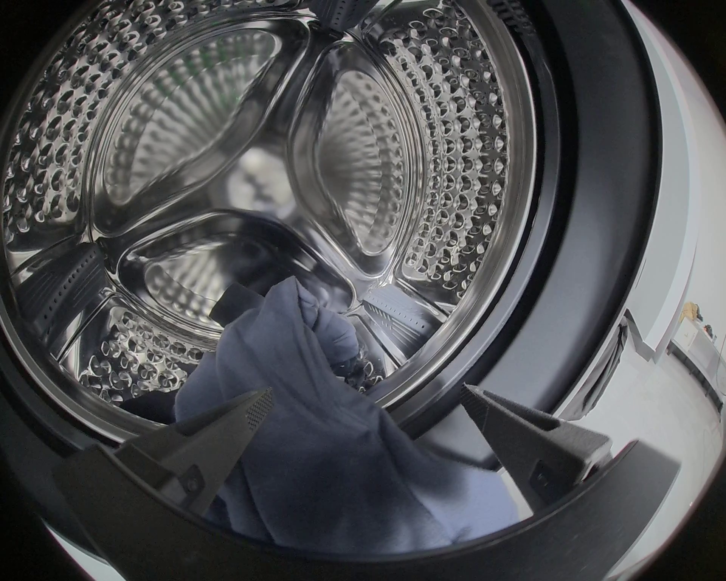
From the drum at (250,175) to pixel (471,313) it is 26.0 cm.
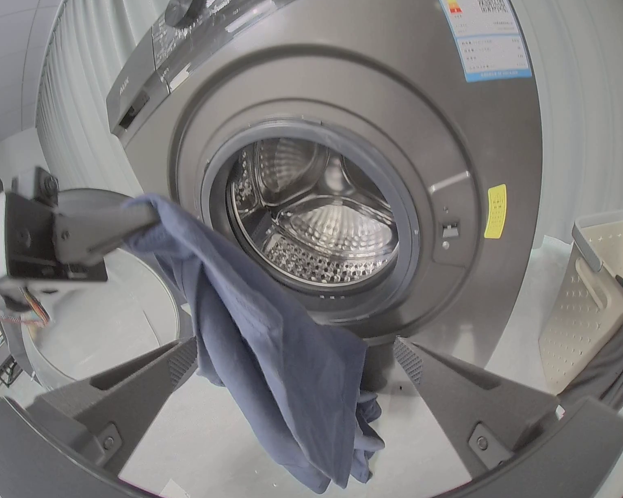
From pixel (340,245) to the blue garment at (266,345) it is 49.2 cm.
